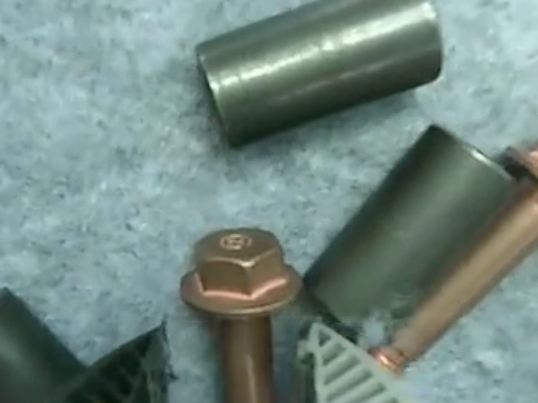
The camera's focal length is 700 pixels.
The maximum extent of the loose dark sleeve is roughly 3.6 centimeters.
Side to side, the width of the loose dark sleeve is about 1.7 centimeters.
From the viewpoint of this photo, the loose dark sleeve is 10.6 centimeters away.
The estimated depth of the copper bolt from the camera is 12.3 centimeters.
